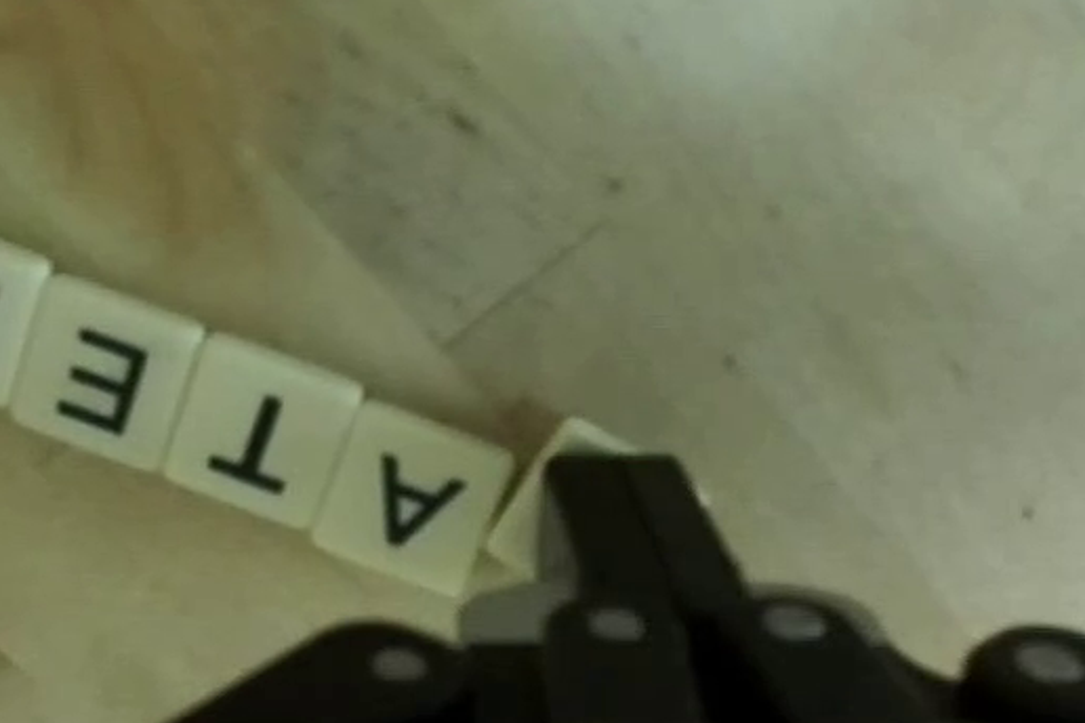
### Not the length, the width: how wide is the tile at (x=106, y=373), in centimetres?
1.8 cm

